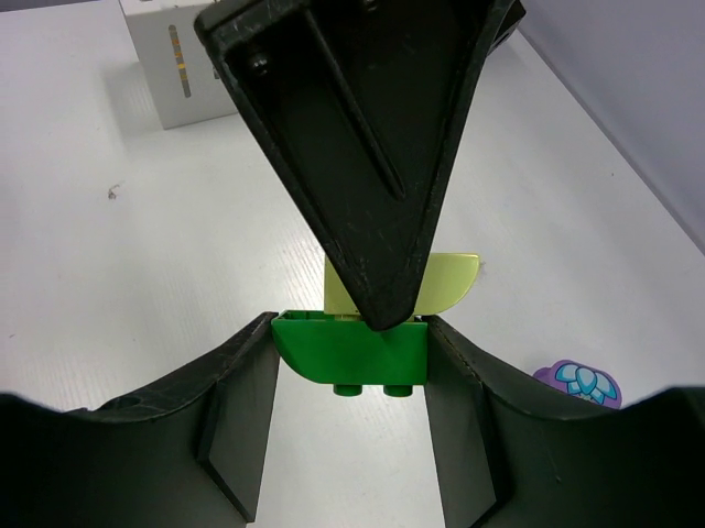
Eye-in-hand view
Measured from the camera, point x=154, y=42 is 36 centimetres away.
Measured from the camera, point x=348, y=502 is 32 centimetres away.
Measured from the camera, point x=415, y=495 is 33 centimetres away.
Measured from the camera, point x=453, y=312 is 40 centimetres away.
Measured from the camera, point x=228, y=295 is 38 centimetres away.
